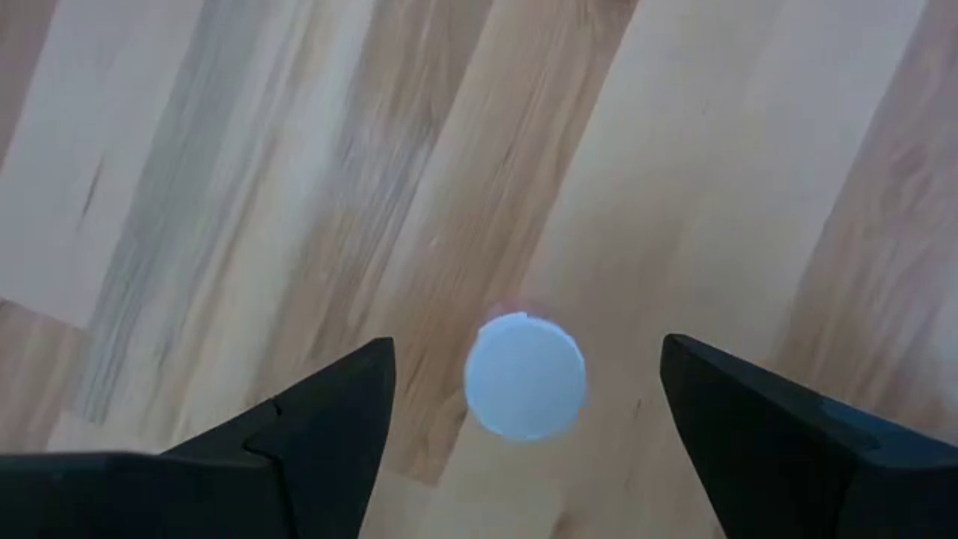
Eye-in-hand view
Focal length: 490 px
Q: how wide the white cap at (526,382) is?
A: about 0.028 metres
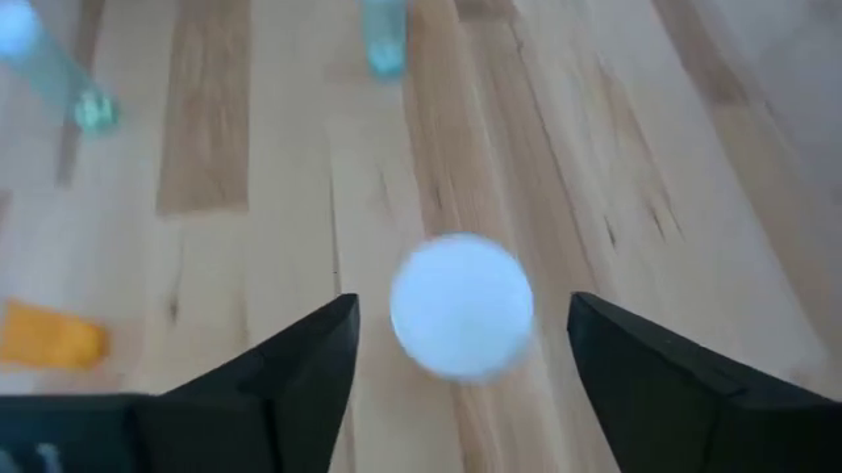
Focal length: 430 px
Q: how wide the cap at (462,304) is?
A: about 0.044 metres
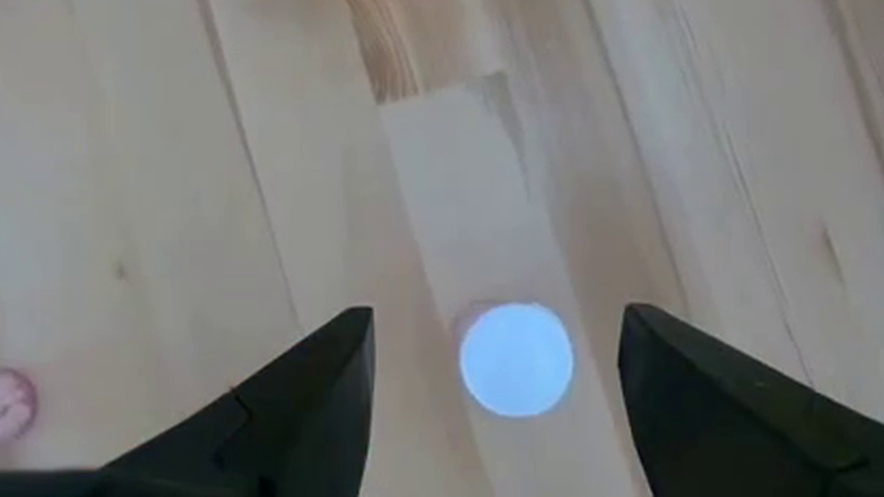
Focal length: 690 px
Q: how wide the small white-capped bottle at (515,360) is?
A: about 0.027 metres
